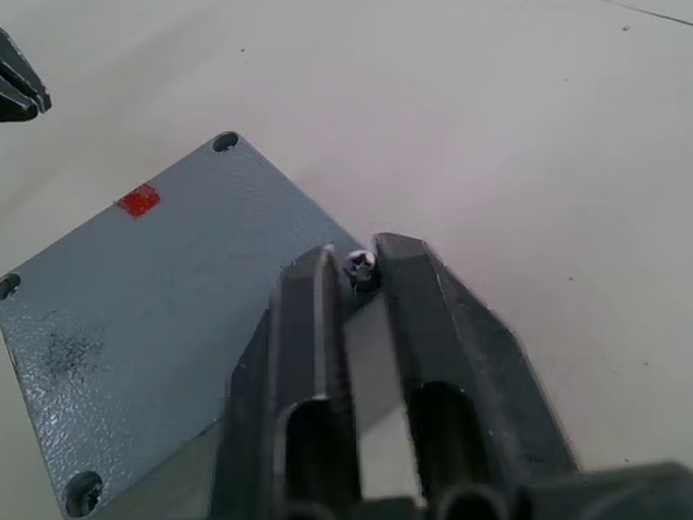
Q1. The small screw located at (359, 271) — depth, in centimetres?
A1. 10.8 centimetres.

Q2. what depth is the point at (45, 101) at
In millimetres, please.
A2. 134 millimetres.

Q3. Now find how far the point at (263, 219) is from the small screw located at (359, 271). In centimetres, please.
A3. 2.9 centimetres.

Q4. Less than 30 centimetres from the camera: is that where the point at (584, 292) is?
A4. Yes.

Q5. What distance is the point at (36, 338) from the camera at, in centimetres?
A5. 11.1 centimetres.

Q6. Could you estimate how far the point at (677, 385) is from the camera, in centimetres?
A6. 13.9 centimetres.

